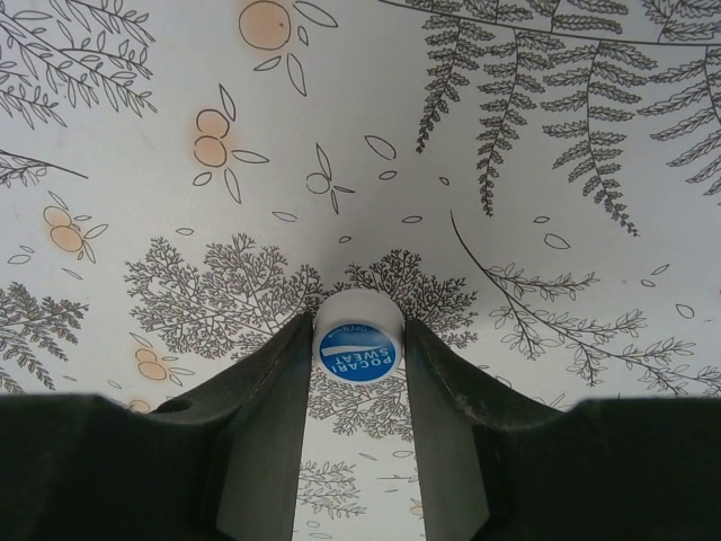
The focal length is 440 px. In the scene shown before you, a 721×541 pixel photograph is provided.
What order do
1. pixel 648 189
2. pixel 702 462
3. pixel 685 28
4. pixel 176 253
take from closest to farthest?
pixel 702 462 < pixel 685 28 < pixel 648 189 < pixel 176 253

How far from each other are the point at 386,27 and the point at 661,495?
0.349 ft

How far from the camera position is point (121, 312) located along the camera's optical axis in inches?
6.25

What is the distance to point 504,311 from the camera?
14.7 centimetres

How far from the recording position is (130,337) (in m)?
0.165

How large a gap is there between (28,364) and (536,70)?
0.210m

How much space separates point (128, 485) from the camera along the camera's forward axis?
1.56 inches

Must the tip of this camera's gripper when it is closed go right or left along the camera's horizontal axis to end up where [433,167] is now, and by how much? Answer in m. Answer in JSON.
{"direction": "right", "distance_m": 0.021}

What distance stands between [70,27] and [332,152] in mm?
72

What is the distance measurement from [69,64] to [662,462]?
14.6 cm

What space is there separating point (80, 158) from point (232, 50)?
5.8 cm

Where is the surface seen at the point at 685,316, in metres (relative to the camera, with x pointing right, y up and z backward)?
(0.105, -0.015, -0.143)

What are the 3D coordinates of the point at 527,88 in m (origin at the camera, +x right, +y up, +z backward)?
(0.041, 0.045, -0.111)

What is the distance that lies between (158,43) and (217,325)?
0.298 feet

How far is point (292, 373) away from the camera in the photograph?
10.6 cm

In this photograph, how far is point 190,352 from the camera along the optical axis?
167 mm

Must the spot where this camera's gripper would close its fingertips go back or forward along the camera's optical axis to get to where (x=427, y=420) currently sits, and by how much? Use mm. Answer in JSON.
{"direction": "back", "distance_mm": 53}

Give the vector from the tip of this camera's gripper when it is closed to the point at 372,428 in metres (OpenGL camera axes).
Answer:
(0.006, -0.047, -0.033)

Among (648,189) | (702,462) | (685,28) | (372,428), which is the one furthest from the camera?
(372,428)

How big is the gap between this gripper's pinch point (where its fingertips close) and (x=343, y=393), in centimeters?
3.8

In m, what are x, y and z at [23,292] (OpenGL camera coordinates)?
(-0.122, -0.008, -0.157)

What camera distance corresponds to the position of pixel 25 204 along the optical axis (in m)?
0.138

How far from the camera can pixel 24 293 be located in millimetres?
158

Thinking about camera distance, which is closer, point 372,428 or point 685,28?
point 685,28

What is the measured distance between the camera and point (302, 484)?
8.12 inches

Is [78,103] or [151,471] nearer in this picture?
[151,471]

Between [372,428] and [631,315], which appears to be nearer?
[631,315]
